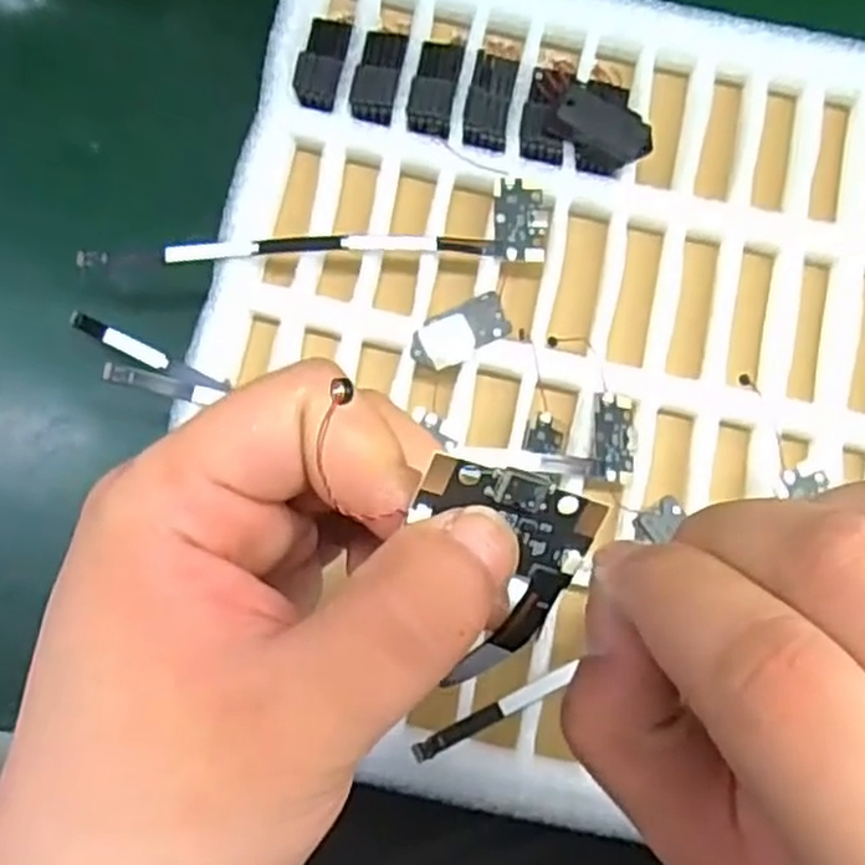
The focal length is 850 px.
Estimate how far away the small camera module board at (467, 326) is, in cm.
33.9
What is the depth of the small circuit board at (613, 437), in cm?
33.9
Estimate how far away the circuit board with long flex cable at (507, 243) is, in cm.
34.7
